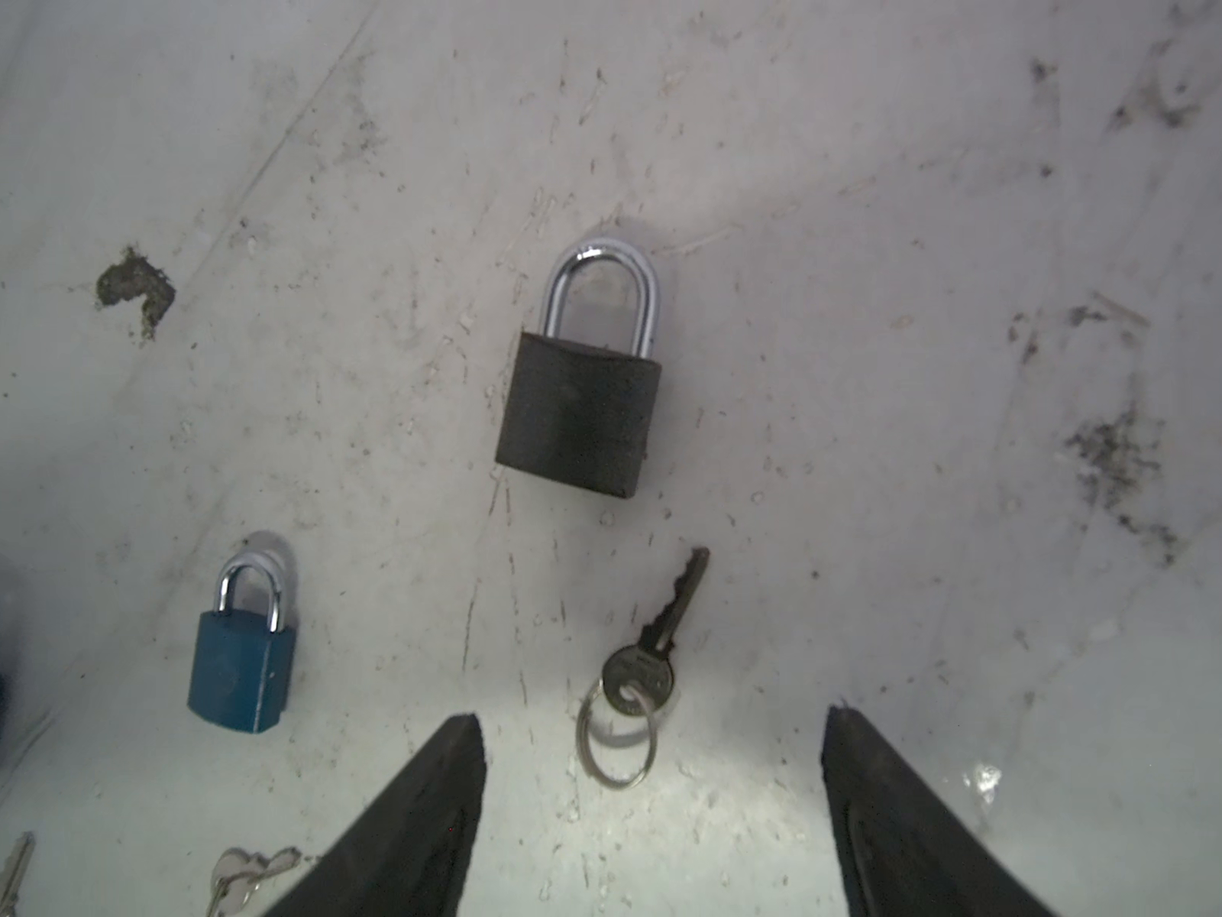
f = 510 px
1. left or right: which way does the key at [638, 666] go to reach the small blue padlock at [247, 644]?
Left
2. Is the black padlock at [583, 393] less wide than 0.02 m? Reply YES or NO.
NO
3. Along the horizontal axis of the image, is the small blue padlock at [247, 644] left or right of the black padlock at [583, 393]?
Left
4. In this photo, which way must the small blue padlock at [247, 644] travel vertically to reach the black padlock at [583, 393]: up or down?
Up
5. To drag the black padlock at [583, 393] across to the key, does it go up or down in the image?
Down
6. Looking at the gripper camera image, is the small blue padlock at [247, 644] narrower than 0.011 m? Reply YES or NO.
NO
